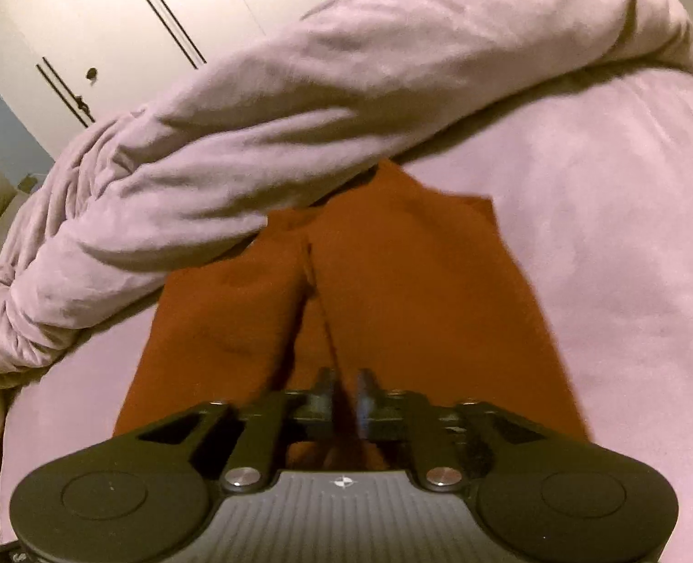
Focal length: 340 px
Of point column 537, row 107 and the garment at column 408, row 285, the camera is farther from point column 537, row 107.
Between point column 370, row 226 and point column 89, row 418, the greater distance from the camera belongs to point column 89, row 418.
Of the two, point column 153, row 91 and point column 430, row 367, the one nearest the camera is point column 430, row 367.
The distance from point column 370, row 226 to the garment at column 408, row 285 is 5.1 centimeters.
